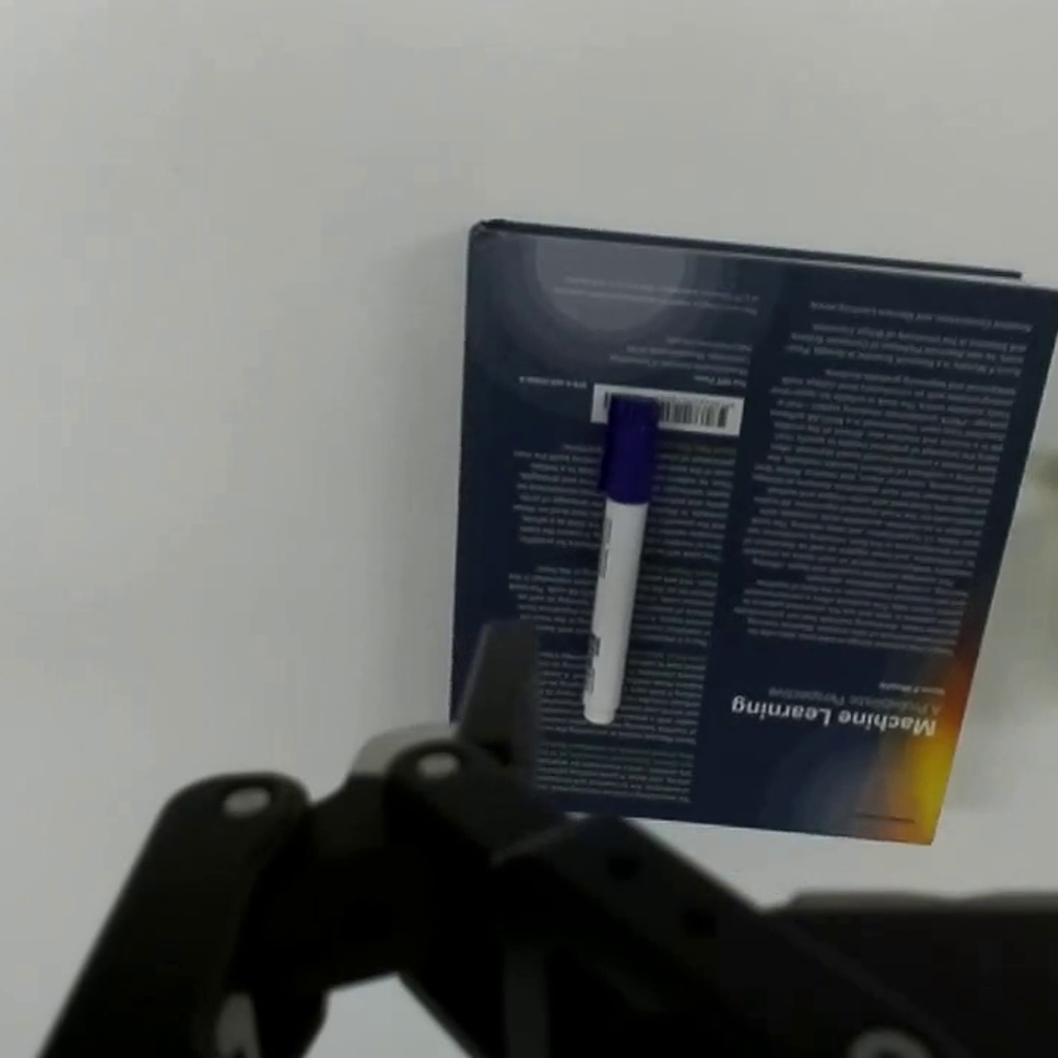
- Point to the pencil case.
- No pencil case visible
